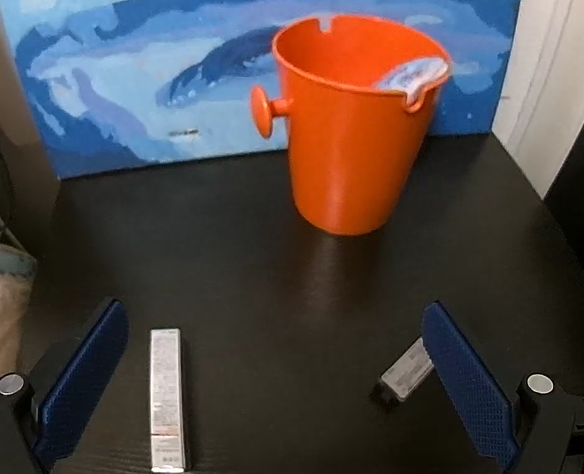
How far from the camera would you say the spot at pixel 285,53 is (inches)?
9.7in
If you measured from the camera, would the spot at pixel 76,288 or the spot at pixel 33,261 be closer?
the spot at pixel 76,288
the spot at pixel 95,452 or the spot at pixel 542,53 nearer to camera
the spot at pixel 95,452
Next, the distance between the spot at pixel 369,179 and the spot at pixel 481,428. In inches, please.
7.9in
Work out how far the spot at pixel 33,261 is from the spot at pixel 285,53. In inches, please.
12.2in
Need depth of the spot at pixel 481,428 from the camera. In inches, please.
2.9in
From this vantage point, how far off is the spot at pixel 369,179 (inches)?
10.1in
